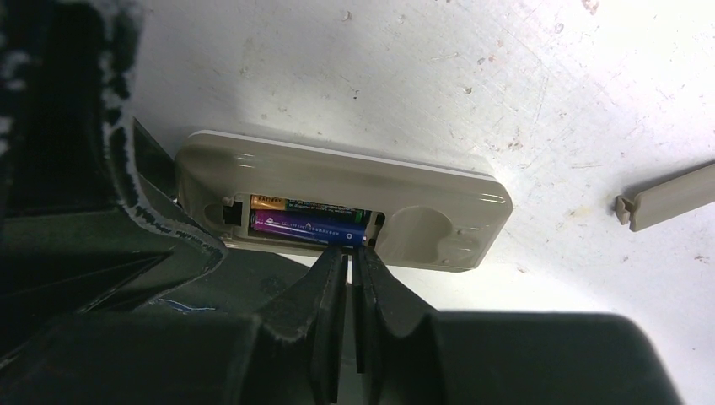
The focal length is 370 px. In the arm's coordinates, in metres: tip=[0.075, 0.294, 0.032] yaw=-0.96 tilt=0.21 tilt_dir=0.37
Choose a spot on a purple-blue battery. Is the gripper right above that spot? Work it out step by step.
Purple-blue battery: pixel (308, 226)
Spot straight below the gripper: (347, 246)
Offset right in the picture ≈ -0.015 m
Offset up in the picture ≈ 0.012 m
Picture right, in the arm's axes = (cos(yaw), sin(yaw)) = (cos(-0.96), sin(-0.96)) = (0.574, -0.819)
Picture up, in the arm's axes = (-sin(yaw), cos(yaw)) = (0.819, 0.574)
Move = offset right × picture right + offset up × picture up = -0.015 × (0.574, -0.819) + 0.012 × (0.819, 0.574) = (0.001, 0.019) m
Target = tip + move = (0.075, 0.294) + (0.001, 0.019) = (0.076, 0.313) m
Distance to move = √(0.001² + 0.019²) = 0.019 m
Lined up (within 0.02 m)? 0.019 < 0.02, so yes
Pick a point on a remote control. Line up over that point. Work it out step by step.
Remote control: pixel (337, 181)
Spot straight below the gripper: (347, 246)
Offset right in the picture ≈ -0.004 m
Offset up in the picture ≈ 0.029 m
Picture right, in the arm's axes = (cos(yaw), sin(yaw)) = (cos(-0.96), sin(-0.96)) = (0.574, -0.819)
Picture up, in the arm's axes = (-sin(yaw), cos(yaw)) = (0.819, 0.574)
Move = offset right × picture right + offset up × picture up = -0.004 × (0.574, -0.819) + 0.029 × (0.819, 0.574) = (0.021, 0.020) m
Target = tip + move = (0.075, 0.294) + (0.021, 0.020) = (0.096, 0.314) m
Distance to move = √(0.021² + 0.020²) = 0.029 m
Already lined up (within 0.02 m)? 0.029 ≥ 0.02, so no
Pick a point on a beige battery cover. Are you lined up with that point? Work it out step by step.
Beige battery cover: pixel (666, 198)
Spot straight below the gripper: (347, 246)
Offset right in the picture ≈ 0.145 m
Offset up in the picture ≈ 0.007 m
Picture right, in the arm's axes = (cos(yaw), sin(yaw)) = (cos(-0.96), sin(-0.96)) = (0.574, -0.819)
Picture up, in the arm's axes = (-sin(yaw), cos(yaw)) = (0.819, 0.574)
Move = offset right × picture right + offset up × picture up = 0.145 × (0.574, -0.819) + 0.007 × (0.819, 0.574) = (0.089, -0.115) m
Target = tip + move = (0.075, 0.294) + (0.089, -0.115) = (0.164, 0.179) m
Distance to move = √(0.089² + (-0.115)²) = 0.145 m
Lined up (within 0.02 m)? 0.145 ≥ 0.02, so no
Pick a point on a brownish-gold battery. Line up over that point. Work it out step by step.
Brownish-gold battery: pixel (278, 203)
Spot straight below the gripper: (347, 246)
Offset right in the picture ≈ -0.025 m
Offset up in the picture ≈ 0.021 m
Picture right, in the arm's axes = (cos(yaw), sin(yaw)) = (cos(-0.96), sin(-0.96)) = (0.574, -0.819)
Picture up, in the arm's axes = (-sin(yaw), cos(yaw)) = (0.819, 0.574)
Move = offset right × picture right + offset up × picture up = -0.025 × (0.574, -0.819) + 0.021 × (0.819, 0.574) = (0.003, 0.033) m
Target = tip + move = (0.075, 0.294) + (0.003, 0.033) = (0.078, 0.327) m
Distance to move = √(0.003² + 0.033²) = 0.033 m
Already lined up (within 0.02 m)? 0.033 ≥ 0.02, so no
